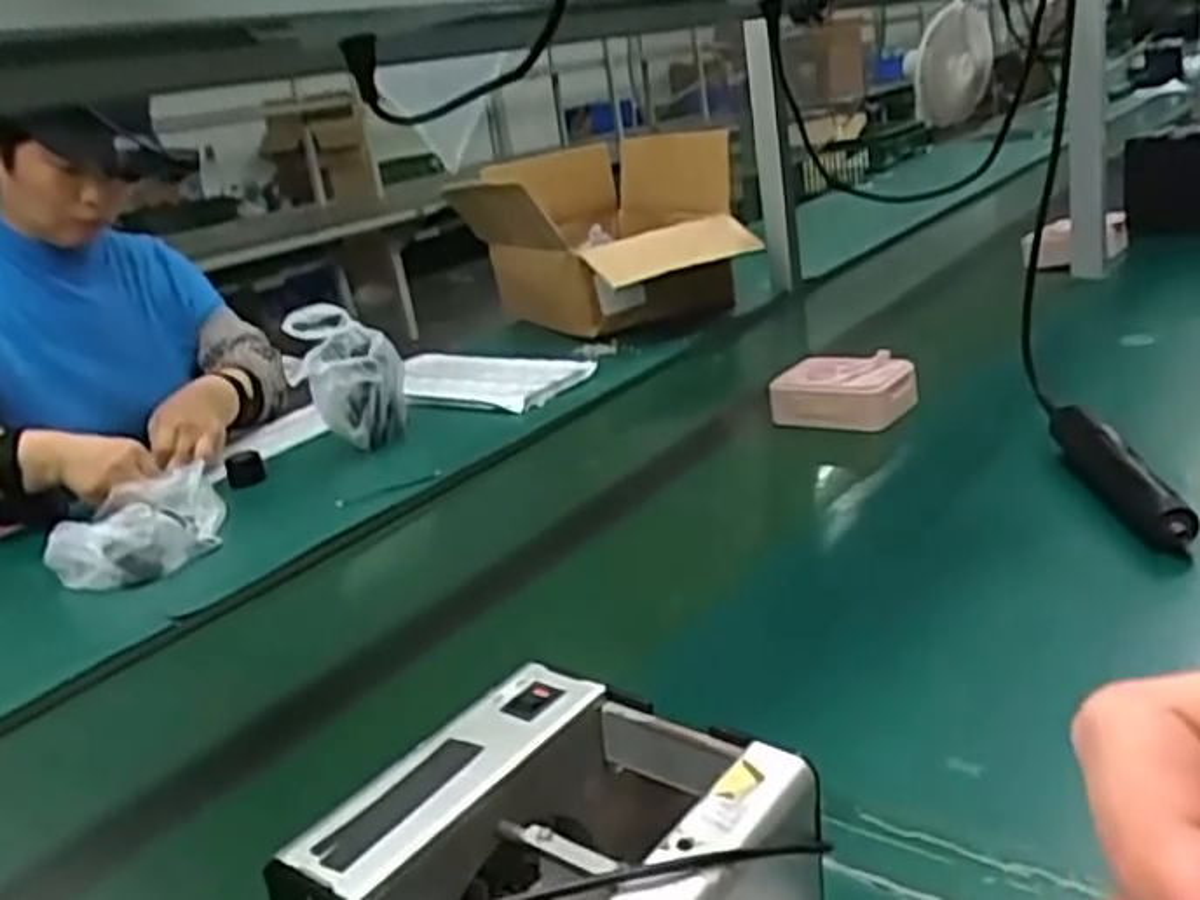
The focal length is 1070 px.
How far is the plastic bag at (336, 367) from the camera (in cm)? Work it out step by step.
Edge pixels: (321, 303), (383, 446)
Real size ≈ 18.0 cm
Size in the image = √((383 − 321)² + (446 − 303)²) = 156 px
Distance = focal length × real size / size in the image = 1070 × 18.0 / 156 = 123.5 cm
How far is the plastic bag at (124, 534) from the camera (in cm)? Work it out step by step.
Edge pixels: (58, 579), (217, 492)
Real size ≈ 17.6 cm
Size in the image = √((217 − 58)² + (579 − 492)²) = 181 px
Distance = focal length × real size / size in the image = 1070 × 17.6 / 181 = 104.0 cm
